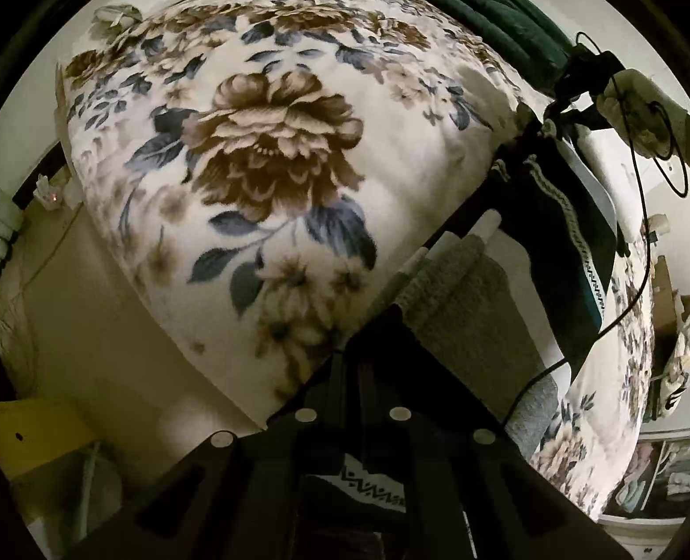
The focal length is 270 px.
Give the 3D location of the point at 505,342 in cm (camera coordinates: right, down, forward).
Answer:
(11.5, 4.3, 16.4)

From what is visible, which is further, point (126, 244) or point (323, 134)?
point (323, 134)

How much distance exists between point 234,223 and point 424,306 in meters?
0.138

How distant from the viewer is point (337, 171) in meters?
0.203

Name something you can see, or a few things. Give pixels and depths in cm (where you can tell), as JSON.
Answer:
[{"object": "floral blanket", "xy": [267, 137], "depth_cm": 19.3}, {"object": "yellow box", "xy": [33, 432]}, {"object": "dark green cloth", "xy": [509, 18]}, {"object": "black cable", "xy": [645, 228]}]

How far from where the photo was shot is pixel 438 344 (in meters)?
0.162

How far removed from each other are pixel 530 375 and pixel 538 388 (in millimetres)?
19

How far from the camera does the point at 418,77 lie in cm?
22.9

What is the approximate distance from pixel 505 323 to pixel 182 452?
0.834 feet

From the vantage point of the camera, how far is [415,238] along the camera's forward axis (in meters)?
0.208

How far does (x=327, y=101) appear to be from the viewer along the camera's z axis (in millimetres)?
206

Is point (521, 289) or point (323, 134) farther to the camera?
point (323, 134)

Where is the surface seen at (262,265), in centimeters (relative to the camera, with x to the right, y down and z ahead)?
(-5.4, -0.9, 17.1)

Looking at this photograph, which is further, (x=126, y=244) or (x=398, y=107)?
(x=398, y=107)

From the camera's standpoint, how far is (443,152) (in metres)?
0.215

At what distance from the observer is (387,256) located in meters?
0.199

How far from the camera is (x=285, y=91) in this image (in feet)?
0.661

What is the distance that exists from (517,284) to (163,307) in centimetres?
25.6
